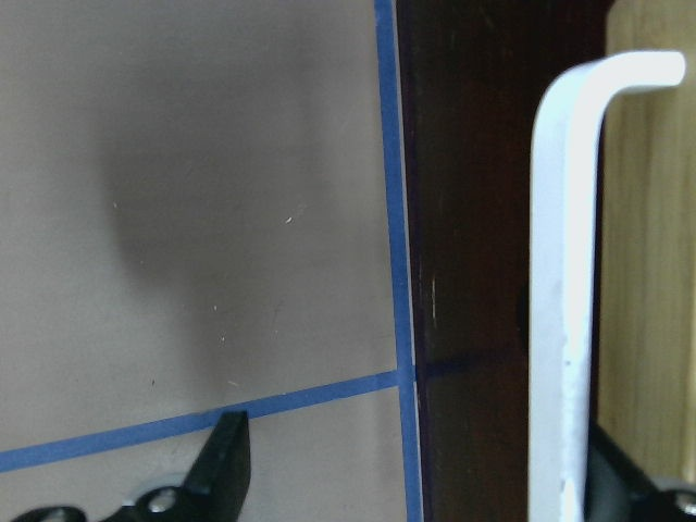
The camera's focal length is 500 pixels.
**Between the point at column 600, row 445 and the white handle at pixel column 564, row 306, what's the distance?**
36 millimeters

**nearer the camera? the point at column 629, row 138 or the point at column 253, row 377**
the point at column 629, row 138

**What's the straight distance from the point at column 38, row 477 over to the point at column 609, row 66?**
276 millimeters

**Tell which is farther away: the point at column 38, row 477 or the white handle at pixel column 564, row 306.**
the point at column 38, row 477

